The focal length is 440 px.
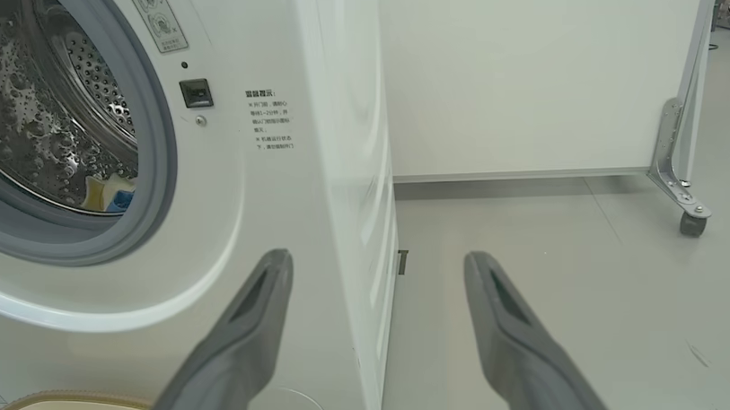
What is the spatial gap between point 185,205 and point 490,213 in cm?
68.4

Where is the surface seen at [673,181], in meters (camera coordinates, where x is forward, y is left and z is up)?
(0.850, -0.594, 0.045)

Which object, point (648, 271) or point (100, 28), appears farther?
point (648, 271)

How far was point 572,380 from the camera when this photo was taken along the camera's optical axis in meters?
0.071

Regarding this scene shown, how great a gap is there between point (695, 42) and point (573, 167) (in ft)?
0.949

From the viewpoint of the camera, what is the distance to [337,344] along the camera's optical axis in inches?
15.67

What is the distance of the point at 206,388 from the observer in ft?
0.206

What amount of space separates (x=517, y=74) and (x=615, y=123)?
0.218 m

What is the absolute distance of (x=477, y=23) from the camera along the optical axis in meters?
0.777

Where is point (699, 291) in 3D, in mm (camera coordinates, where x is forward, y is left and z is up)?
(664, -508, -131)

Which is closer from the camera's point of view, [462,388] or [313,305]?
[313,305]

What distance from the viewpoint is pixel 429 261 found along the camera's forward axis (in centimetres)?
79.3

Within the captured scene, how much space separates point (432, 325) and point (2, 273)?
529 mm

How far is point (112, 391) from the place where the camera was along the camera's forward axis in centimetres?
47.7

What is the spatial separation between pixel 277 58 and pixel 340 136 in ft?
0.310

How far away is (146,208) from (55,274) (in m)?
0.145

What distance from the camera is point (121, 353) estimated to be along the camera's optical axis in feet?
1.429

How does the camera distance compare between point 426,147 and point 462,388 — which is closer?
point 462,388

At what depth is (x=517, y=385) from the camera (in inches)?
2.88

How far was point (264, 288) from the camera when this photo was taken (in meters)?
0.085

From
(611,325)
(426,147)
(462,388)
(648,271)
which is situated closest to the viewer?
(462,388)

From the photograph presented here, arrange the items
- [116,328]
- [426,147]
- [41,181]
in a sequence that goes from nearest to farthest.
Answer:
1. [116,328]
2. [41,181]
3. [426,147]

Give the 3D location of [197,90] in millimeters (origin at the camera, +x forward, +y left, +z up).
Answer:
(304, 114, 78)
